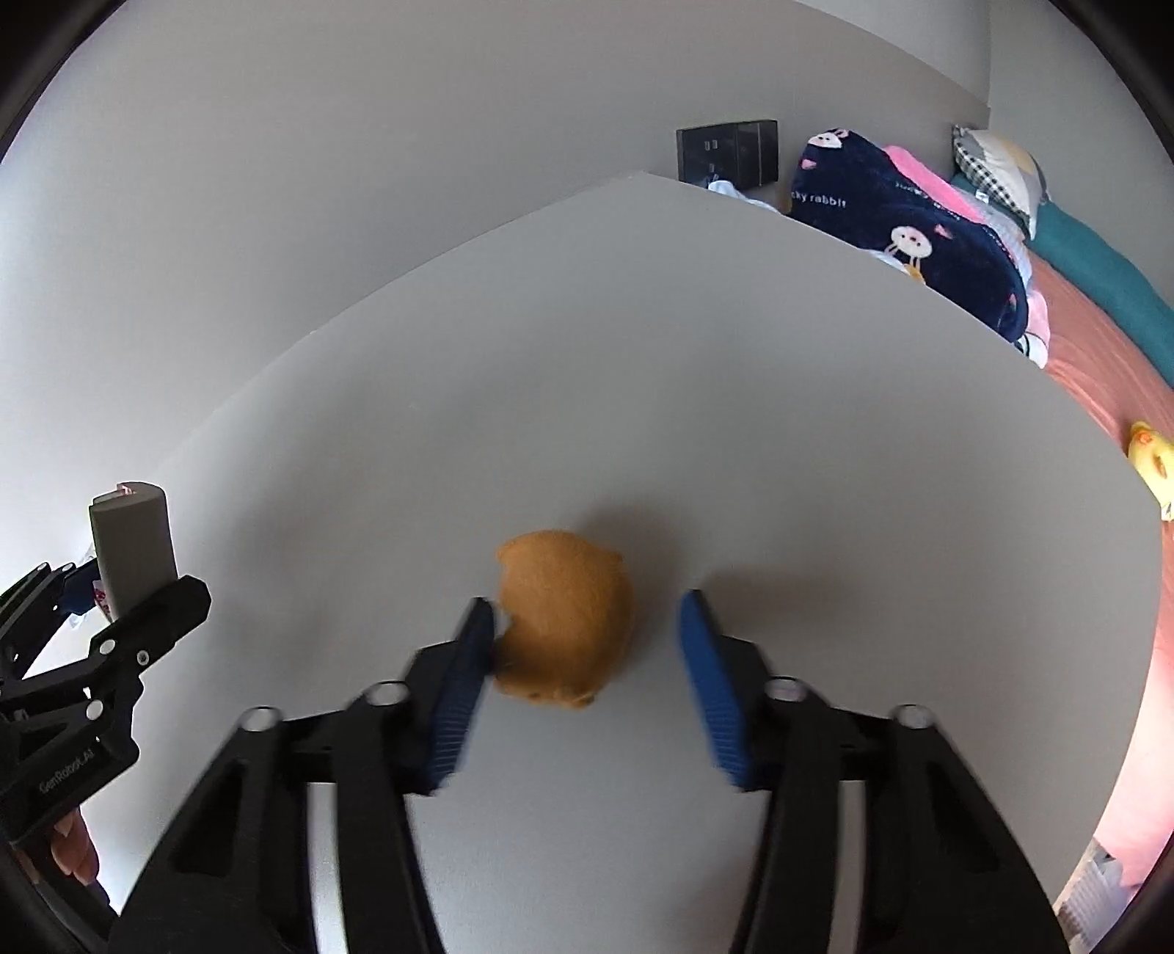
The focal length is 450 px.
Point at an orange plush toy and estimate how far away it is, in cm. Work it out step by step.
Location: (569, 601)
Opposite edges: (564, 706), (566, 531)
Size in pixels = sqrt((566 - 564)^2 + (706 - 531)^2) = 175 px
Real size ≈ 4.4 cm
Depth = focal length * real size / size in pixels = 450 * 4.4 / 175 = 11.3 cm
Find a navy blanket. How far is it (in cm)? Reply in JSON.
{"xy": [850, 190], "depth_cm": 33.6}
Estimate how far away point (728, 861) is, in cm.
8.5
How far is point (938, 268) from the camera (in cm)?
29.0
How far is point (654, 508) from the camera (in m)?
0.148
